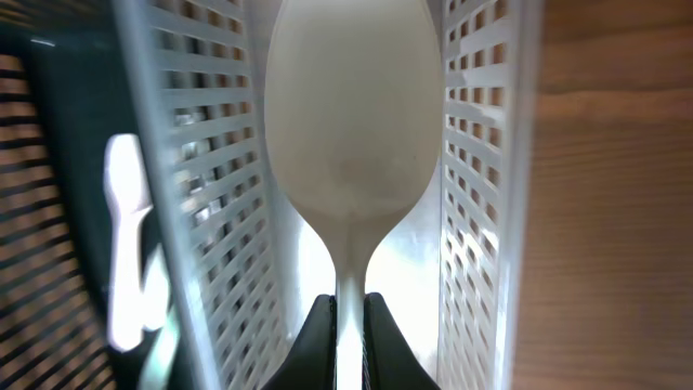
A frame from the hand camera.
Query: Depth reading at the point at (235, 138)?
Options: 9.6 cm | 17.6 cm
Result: 17.6 cm
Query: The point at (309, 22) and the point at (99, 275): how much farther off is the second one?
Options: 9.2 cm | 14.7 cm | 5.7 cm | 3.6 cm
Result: 14.7 cm
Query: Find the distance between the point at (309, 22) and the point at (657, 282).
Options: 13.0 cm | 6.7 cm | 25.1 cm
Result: 25.1 cm
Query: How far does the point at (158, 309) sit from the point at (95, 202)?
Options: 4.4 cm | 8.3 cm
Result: 8.3 cm
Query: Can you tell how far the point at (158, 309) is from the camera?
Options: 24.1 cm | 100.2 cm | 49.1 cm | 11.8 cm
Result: 24.1 cm
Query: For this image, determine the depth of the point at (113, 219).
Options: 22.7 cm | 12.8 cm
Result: 22.7 cm
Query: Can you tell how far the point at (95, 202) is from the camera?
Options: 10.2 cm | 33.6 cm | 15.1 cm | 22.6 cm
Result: 22.6 cm
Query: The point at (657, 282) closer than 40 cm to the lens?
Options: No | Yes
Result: Yes
